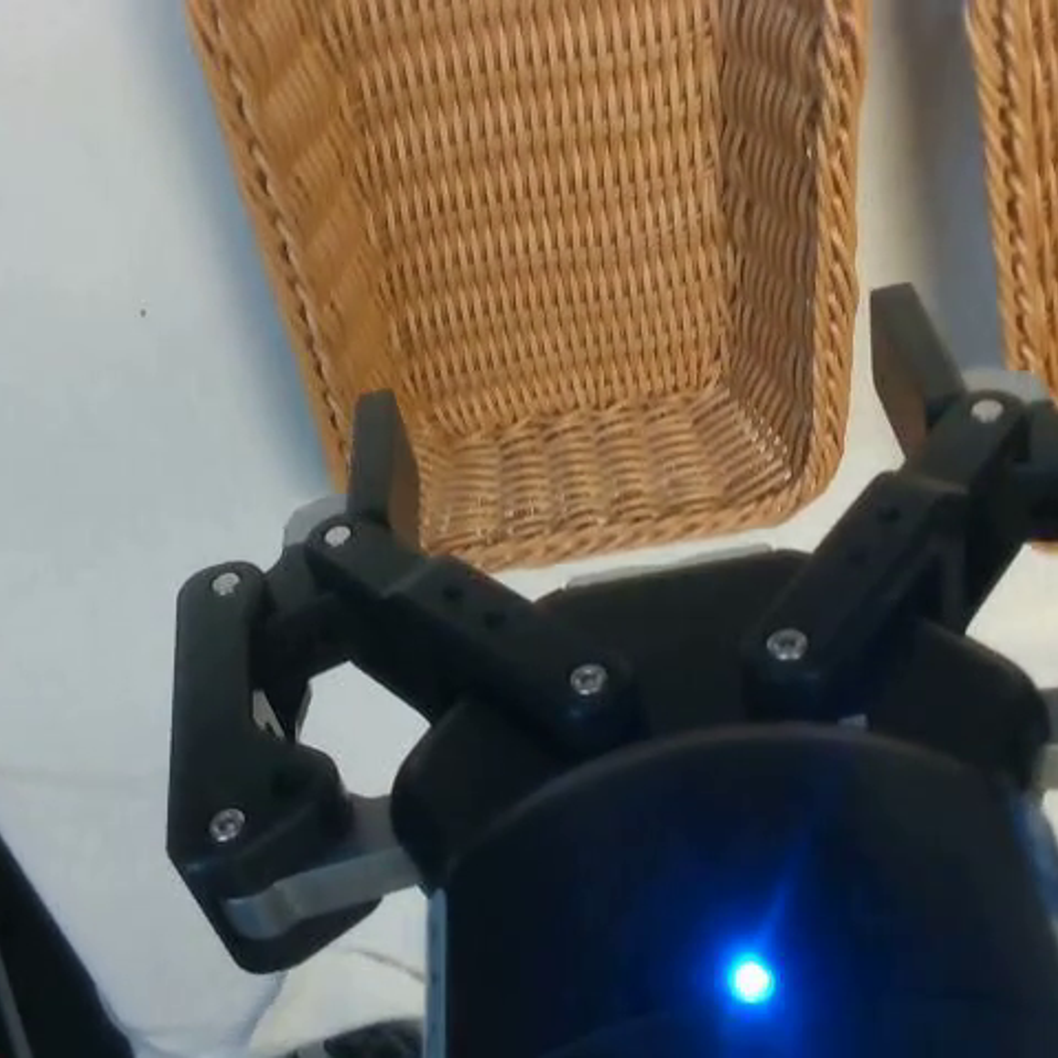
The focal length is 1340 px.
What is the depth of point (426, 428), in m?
0.57
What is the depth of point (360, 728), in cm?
71.5
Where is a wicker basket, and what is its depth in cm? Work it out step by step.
Position in the image: (558, 221)
Opposite edges: (274, 283), (854, 283)
Span in pixels = 854 - 274 = 580 px
Real span ≈ 20.1 cm
Distance = focal length * real span / span in pixels = 1340 * 20.1 / 580 = 46.4 cm
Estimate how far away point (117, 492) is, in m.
0.60
